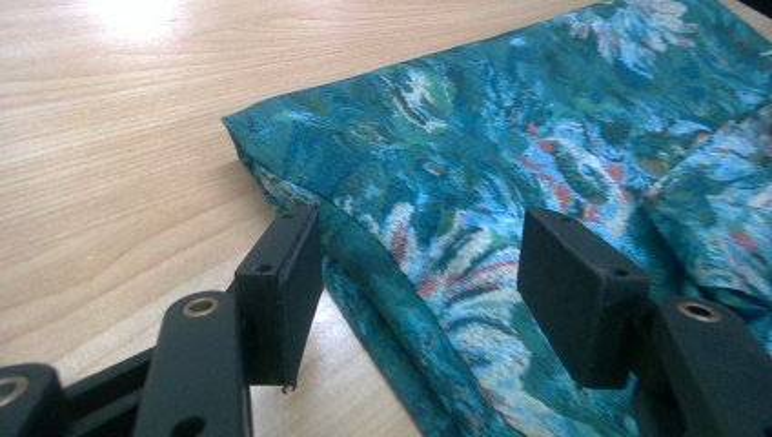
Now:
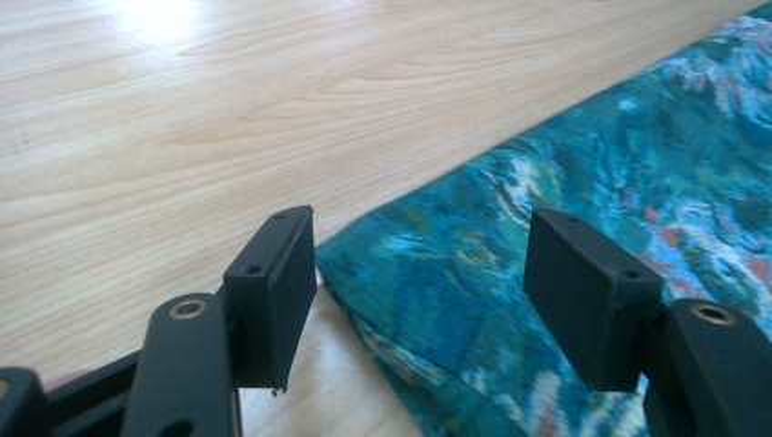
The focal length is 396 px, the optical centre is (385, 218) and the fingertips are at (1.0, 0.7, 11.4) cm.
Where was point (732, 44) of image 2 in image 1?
[617, 5]
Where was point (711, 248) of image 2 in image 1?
[578, 156]
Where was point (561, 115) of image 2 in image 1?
[460, 46]
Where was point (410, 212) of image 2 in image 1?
[312, 98]
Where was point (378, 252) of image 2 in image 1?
[278, 118]
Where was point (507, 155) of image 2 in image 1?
[404, 68]
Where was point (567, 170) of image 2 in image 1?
[458, 86]
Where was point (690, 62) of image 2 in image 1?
[579, 15]
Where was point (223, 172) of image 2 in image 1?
[161, 77]
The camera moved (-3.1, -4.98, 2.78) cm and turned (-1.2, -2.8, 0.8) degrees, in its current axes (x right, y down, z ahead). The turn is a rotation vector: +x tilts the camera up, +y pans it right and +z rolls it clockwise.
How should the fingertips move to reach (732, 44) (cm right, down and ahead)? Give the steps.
Match in image 1: (617, 5)
Lens distortion: small
Without the rotation = (617, 5) rotated by (1.2, 2.8, -0.8) degrees = (644, -16)
Shift in x = 644 - 732 = -88 px
Pixels from centre = 644 - 385 = 259 px
Depth = (focal length * move right - pixels from centre * move ahead) / shift = (396 * (-3.1) - 259 * 2.78) / (-88) = (-1227.6 - 720.02) / (-88) = -1947.62 / (-88) = 22.1 cm
Right of the camera ~ 19.5 cm
Down from the camera ~ -9.8 cm
Offset = (right, down, depth) - fingertips = (19.5, -9.8, 22.1) - (1.0, 0.7, 11.4) = (18.5, -10.5, 10.7) cm
Is that point where the fingertips would close? no
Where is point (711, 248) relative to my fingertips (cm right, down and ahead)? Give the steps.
Match in image 1: (578, 156)
Lens distortion: small
Without the rotation = (578, 156) rotated by (1.2, 2.8, -0.8) degrees = (602, 143)
Shift in x = 602 - 711 = -109 px
Pixels from centre = 602 - 385 = 217 px
Depth = (focal length * move right - pixels from centre * move ahead) / shift = (396 * (-3.1) - 217 * 2.78) / (-109) = (-1227.6 - 603.26) / (-109) = -1830.86 / (-109) = 16.8 cm
Right of the camera ~ 14.0 cm
Down from the camera ~ 1.3 cm
Offset = (right, down, depth) - fingertips = (14.0, 1.3, 16.8) - (1.0, 0.7, 11.4) = (13.0, 0.6, 5.4) cm
Is that point where the fingertips would close? no
